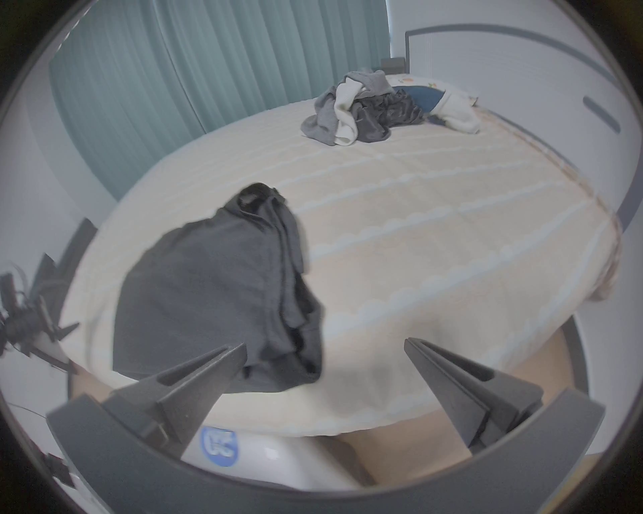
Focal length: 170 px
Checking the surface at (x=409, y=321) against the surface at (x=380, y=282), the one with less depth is the surface at (x=409, y=321).
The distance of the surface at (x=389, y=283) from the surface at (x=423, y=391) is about 90 mm.
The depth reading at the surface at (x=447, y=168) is 226 mm.
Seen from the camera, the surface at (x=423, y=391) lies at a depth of 95 mm.
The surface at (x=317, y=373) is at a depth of 110 mm.
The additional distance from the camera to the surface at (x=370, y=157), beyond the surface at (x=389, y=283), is 127 mm.
